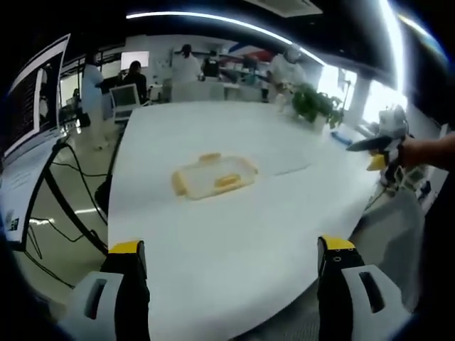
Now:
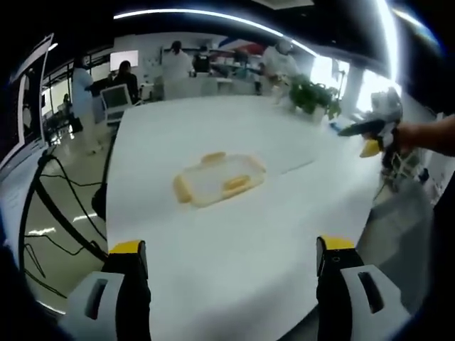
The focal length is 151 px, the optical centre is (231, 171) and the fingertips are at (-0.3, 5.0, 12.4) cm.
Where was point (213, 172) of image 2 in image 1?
[208, 171]
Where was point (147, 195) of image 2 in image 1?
[148, 187]
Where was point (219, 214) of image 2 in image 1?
[209, 207]
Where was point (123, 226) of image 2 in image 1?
[123, 214]
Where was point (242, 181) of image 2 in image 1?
[233, 179]
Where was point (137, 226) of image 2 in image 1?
[136, 214]
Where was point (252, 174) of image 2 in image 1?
[243, 174]
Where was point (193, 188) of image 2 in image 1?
[188, 183]
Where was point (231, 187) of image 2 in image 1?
[222, 184]
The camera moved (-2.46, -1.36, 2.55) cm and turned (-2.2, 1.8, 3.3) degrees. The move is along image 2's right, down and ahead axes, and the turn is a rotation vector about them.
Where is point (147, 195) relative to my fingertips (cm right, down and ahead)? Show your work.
Same point in image 1: (148, 187)
Lens distortion: too large to triangulate
Estimated depth ≈ 26.7 cm
Right of the camera ≈ -16.9 cm
Down from the camera ≈ 4.8 cm
Offset = (right, down, depth) - fingertips = (-16.9, 4.8, 26.7) - (-0.3, 5.0, 12.4) = (-16.6, -0.2, 14.3) cm
Between the fingers? no
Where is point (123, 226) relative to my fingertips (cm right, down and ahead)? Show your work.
Same point in image 1: (123, 214)
Lens distortion: too large to triangulate
Estimated depth ≈ 20.1 cm
Right of the camera ≈ -19.0 cm
Down from the camera ≈ 9.8 cm
Offset = (right, down, depth) - fingertips = (-19.0, 9.8, 20.1) - (-0.3, 5.0, 12.4) = (-18.7, 4.8, 7.7) cm
Between the fingers? no
